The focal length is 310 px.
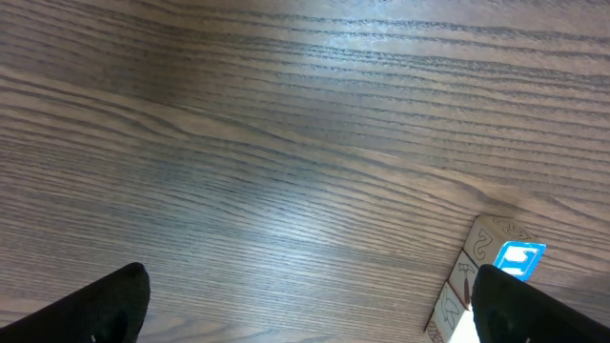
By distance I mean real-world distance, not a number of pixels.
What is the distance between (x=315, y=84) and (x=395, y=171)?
7.5 centimetres

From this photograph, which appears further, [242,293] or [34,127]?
[242,293]

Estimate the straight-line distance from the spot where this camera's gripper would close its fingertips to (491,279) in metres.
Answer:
0.052

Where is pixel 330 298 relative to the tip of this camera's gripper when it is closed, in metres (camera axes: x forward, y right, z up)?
(0.143, 0.019, -0.064)

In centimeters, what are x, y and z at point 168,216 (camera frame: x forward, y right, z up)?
(19.7, -8.8, -2.9)

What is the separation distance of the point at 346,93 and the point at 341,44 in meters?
0.026

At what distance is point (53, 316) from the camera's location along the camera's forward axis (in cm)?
6.2

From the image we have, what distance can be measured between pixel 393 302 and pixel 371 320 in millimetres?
25

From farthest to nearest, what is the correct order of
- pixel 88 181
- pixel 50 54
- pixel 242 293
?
pixel 242 293
pixel 88 181
pixel 50 54

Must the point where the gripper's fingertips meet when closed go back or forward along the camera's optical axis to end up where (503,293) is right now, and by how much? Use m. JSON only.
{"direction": "back", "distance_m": 0.020}

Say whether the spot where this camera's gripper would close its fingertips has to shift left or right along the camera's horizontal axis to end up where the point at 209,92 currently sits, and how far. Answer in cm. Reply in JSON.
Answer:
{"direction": "left", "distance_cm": 5.2}

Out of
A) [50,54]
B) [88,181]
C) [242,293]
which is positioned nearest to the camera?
[50,54]

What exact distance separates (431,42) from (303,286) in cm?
18.2

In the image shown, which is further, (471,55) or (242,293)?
(242,293)

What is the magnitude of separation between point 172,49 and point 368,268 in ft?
0.622

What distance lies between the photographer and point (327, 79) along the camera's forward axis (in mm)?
169

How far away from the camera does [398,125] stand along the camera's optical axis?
0.184 metres

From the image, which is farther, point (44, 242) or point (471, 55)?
point (44, 242)

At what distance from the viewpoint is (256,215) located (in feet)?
0.663

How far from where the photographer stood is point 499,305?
76 millimetres

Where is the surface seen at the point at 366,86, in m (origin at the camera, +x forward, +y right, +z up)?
(0.173, 0.034, 0.048)

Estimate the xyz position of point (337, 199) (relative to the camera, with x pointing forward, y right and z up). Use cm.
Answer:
(20.2, 2.1, -1.8)

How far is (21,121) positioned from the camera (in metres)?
0.166

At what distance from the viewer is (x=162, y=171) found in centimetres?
18.4

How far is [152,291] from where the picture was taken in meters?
0.091

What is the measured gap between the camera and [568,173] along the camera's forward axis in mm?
207

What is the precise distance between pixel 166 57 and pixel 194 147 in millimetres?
50
